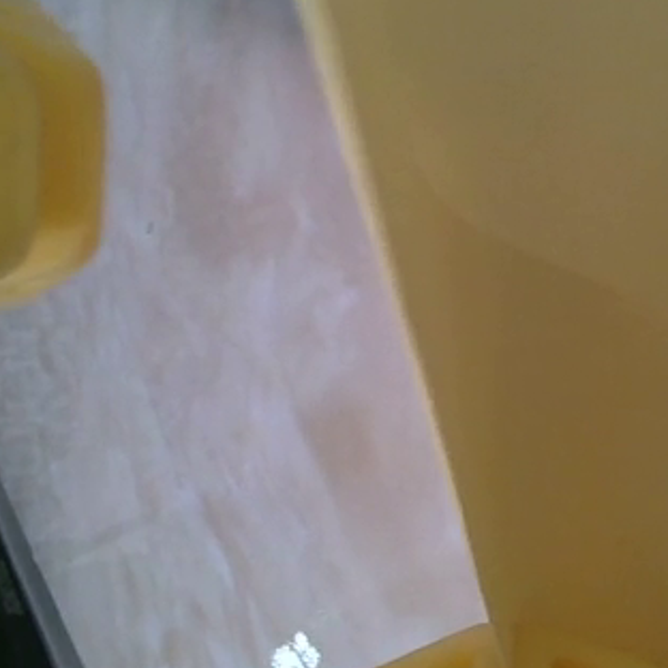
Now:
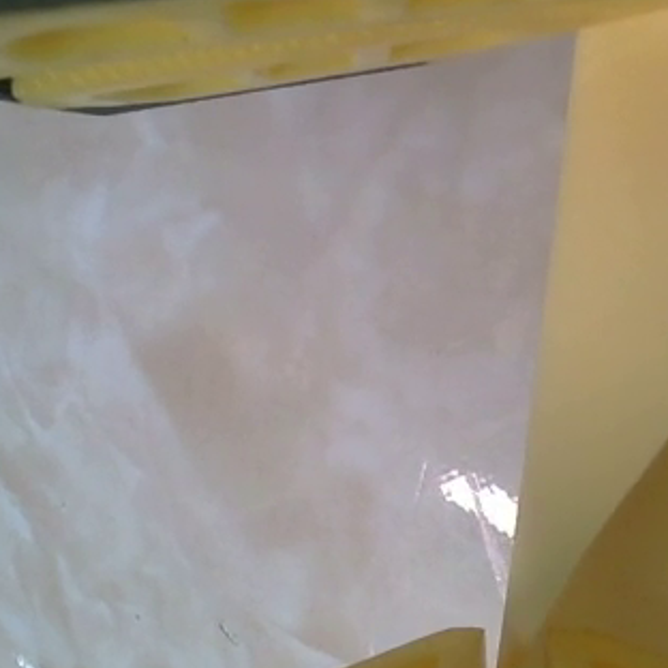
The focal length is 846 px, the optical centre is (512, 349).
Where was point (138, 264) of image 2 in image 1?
[296, 335]
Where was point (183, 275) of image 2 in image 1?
[327, 345]
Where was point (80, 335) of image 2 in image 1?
[258, 399]
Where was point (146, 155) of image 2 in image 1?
[298, 236]
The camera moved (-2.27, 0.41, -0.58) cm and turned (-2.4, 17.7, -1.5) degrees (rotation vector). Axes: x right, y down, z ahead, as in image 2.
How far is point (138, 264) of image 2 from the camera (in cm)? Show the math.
Same point in image 1: (296, 335)
Lens distortion: small
With the camera's turn undone = (296, 335) rotated by (2.4, -17.7, 1.5) degrees = (-17, 284)
Parallax in x = -17 - 138 = -155 px
Pixels from centre = -17 - 512 = -529 px
Depth = (focal length · move right - pixels from centre · move ahead) / parallax = (846 · (-2.27) - (-529) · (-0.58)) / (-155) = (-1920.42 - 306.82) / (-155) = -2227.24 / (-155) = 14.4 cm
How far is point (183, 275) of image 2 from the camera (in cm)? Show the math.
Same point in image 1: (327, 345)
Lens distortion: small
With the camera's turn undone = (327, 345) rotated by (2.4, -17.7, 1.5) degrees = (23, 297)
Parallax in x = 23 - 183 = -160 px
Pixels from centre = 23 - 512 = -489 px
Depth = (focal length · move right - pixels from centre · move ahead) / parallax = (846 · (-2.27) - (-489) · (-0.58)) / (-160) = (-1920.42 - 283.62) / (-160) = -2204.04 / (-160) = 13.8 cm
